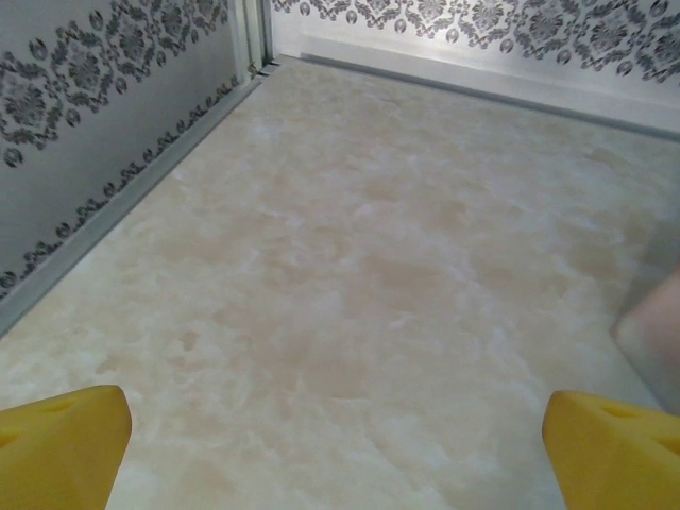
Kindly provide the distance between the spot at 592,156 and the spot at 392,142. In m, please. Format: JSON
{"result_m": 0.193}
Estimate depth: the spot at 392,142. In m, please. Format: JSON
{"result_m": 0.404}
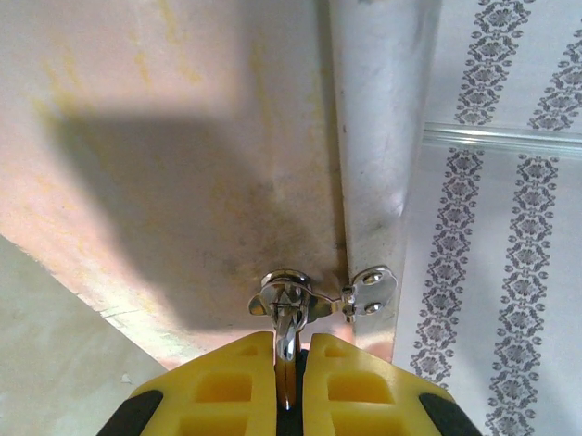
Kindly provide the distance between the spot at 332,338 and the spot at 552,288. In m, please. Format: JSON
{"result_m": 0.739}
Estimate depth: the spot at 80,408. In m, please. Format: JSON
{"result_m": 0.192}
